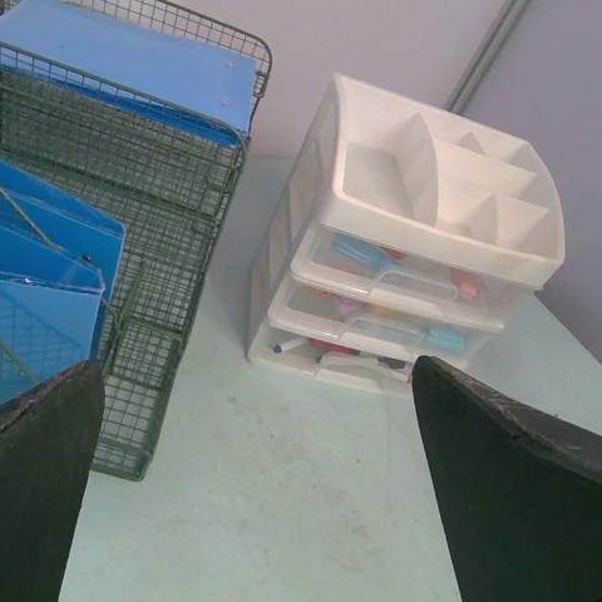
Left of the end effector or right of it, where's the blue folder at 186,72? From what I can see, left.
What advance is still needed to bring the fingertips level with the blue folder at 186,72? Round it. 38 cm from the fingertips.
